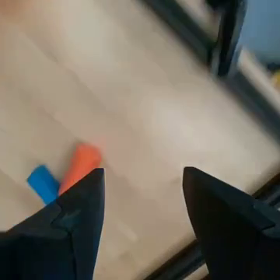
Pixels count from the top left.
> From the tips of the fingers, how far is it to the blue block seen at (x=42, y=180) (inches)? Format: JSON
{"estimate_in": 7.6}
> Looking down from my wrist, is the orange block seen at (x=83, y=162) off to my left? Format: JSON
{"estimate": true}
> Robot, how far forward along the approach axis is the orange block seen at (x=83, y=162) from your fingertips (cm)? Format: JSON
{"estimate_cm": 14.3}
